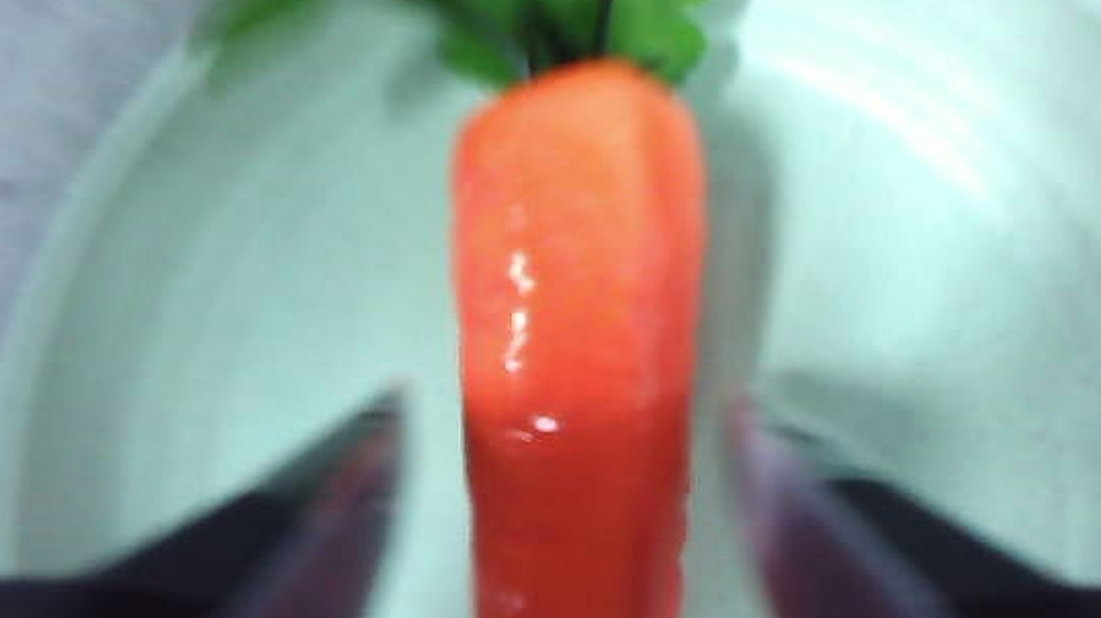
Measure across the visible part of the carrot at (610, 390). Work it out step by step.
Physical size: about 3.1 cm
Edges: (463, 390), (690, 390)
Size in the image = 690 - 463 = 227 px
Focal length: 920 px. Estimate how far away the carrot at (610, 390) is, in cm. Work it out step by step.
Distance = focal length * physical size / size in the image = 920 * 3.1 / 227 = 12.6 cm
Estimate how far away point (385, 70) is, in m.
0.18
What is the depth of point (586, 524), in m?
0.12
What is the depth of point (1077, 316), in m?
0.14
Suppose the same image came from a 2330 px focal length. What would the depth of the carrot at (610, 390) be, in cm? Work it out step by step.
Distance = focal length * physical size / size in the image = 2330 * 3.1 / 227 = 31.8 cm
